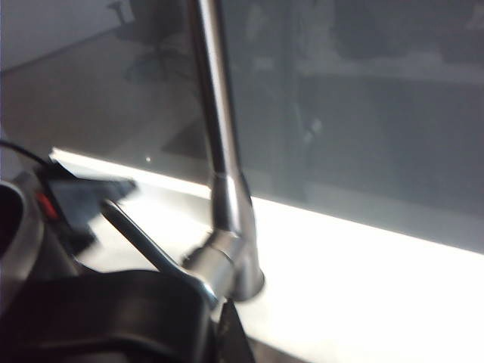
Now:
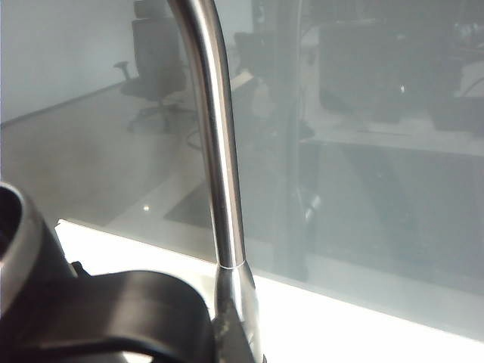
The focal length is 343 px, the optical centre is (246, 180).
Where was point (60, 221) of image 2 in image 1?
[53, 148]
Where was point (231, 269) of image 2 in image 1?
[225, 178]
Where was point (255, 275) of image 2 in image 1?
[253, 196]
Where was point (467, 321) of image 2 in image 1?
[469, 232]
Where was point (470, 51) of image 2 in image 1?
out of view
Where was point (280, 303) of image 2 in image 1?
[277, 222]
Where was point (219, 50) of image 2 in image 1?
out of view
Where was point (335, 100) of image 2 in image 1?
out of view
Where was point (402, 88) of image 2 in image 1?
out of view
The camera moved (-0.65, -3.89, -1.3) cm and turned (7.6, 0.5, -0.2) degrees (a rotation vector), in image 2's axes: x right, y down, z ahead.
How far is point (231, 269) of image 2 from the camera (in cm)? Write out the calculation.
In image 1: (225, 178)
Lens distortion: small
Without the rotation = (225, 178) rotated by (-7.6, -0.5, 0.2) degrees = (222, 224)
Parallax in y = 224 - 269 = -45 px
Pixels from centre = 224 - 180 = 44 px
Depth = (focal length * move down - pixels from centre * move ahead) / parallax = (343 * (-3.89) - 44 * (-1.3)) / (-45) = (-1334.27 - (-57.2)) / (-45) = -1277.07 / (-45) = 28.4 cm
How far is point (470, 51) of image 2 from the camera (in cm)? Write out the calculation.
In image 1: out of view, so can't triangulate
Estimated depth: about 21.3 cm
